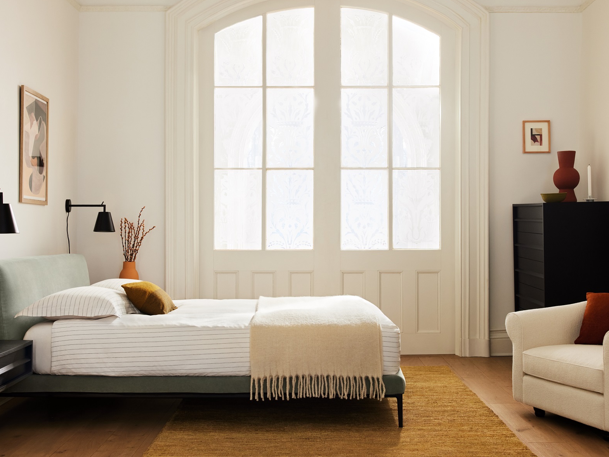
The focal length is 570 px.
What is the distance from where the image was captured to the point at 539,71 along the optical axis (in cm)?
458

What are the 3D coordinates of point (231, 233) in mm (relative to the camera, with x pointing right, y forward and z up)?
(-599, 4696, -45)

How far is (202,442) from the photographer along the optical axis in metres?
2.74

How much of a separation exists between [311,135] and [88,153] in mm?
1812

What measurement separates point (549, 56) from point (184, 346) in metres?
3.71

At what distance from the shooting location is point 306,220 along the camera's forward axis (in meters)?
4.67

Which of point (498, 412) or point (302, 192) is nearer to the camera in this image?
point (498, 412)

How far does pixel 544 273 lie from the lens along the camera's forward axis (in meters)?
3.89

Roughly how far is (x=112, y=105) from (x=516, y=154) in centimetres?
331

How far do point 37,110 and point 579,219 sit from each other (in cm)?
382

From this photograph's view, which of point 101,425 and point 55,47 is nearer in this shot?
point 101,425

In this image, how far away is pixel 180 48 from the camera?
15.1 ft

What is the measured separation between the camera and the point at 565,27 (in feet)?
15.0

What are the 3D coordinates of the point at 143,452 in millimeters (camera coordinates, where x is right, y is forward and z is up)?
(-752, 2670, -1049)

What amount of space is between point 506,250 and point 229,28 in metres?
2.94

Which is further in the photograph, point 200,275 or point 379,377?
point 200,275

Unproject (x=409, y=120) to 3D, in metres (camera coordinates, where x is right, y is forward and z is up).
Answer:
(0.88, 4.70, 0.90)

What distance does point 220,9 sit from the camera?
15.1ft

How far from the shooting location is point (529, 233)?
4179 millimetres

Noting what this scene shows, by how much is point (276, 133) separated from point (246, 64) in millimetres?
632

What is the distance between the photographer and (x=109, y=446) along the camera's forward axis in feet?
9.04
